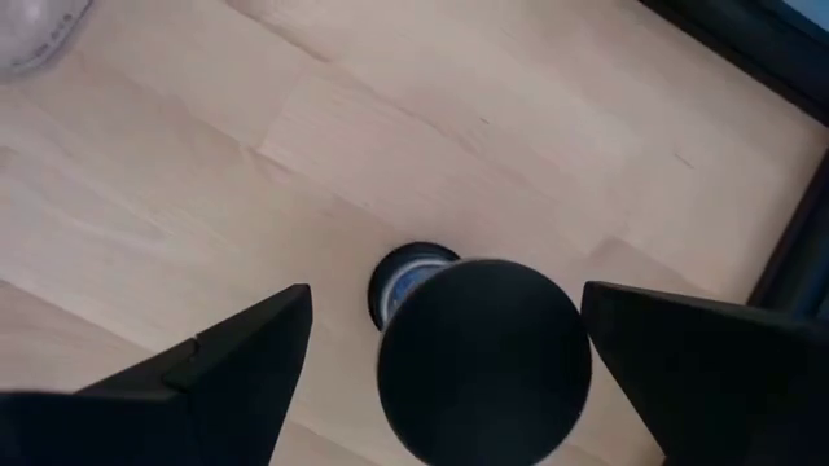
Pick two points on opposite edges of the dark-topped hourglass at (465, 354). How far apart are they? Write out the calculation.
True size ≈ 4.6 cm
Edge pixels: (378, 354), (590, 354)
Apparent size = 590 - 378 = 212 px
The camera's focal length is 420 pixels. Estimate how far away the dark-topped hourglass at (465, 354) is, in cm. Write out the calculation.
Depth = focal length · true size / apparent size = 420 · 4.6 / 212 = 9.1 cm
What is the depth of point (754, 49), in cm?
18.8
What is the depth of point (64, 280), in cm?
16.9
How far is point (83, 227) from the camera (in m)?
0.169
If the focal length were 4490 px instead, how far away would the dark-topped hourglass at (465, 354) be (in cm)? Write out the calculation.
Depth = focal length · true size / apparent size = 4490 · 4.6 / 212 = 97.4 cm
